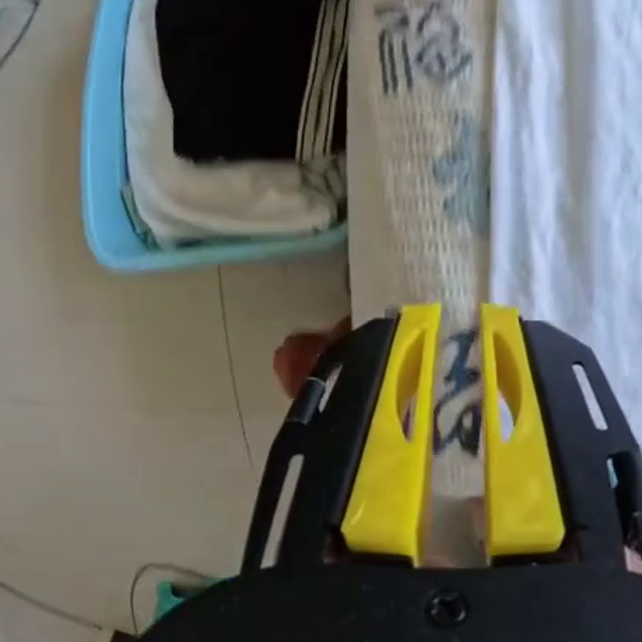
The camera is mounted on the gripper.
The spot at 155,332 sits 60.1 cm from the camera.
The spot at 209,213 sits 37.2 cm from the camera.
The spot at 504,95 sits 15.1 cm from the camera.
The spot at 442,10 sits 15.1 cm from the camera.
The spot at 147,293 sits 58.9 cm from the camera.
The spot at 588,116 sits 14.4 cm from the camera.
